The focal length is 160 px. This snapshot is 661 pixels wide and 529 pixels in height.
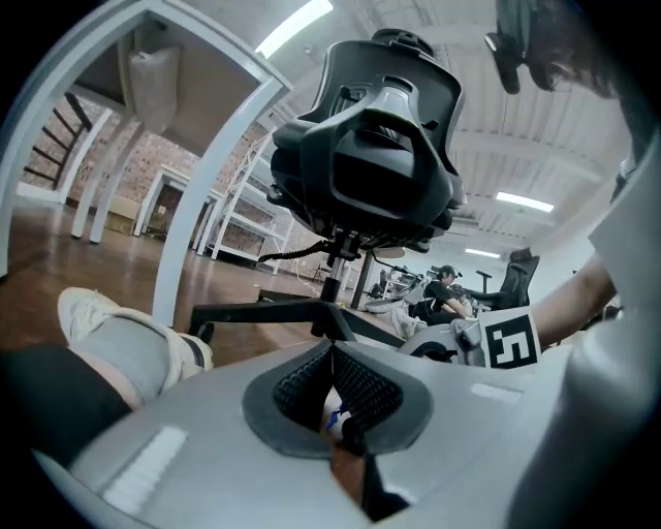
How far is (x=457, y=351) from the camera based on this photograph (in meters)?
0.149

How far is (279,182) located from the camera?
31.9 centimetres

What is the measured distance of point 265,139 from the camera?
175.9cm

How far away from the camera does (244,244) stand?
2.448 m

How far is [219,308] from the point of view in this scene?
0.933 ft

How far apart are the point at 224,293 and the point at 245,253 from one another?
1502 millimetres

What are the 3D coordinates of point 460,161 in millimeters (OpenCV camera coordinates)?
(2486, -1932, 2117)

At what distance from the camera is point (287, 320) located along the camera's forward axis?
1.216 feet

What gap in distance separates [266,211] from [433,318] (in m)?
2.893

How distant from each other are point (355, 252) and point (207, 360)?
38.1cm

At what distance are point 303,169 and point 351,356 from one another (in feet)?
0.830

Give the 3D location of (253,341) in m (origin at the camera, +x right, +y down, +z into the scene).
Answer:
(-0.212, 0.220, 0.386)

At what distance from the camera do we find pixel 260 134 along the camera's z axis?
221.6cm

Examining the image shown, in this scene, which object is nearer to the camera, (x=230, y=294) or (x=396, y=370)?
(x=396, y=370)

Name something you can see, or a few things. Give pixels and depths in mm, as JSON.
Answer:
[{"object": "black high-backed office chair", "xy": [368, 156], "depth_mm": 214}]

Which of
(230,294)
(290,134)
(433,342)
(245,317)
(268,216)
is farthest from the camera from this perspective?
(268,216)

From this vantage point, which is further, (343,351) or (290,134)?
(290,134)

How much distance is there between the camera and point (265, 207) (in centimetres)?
238.2
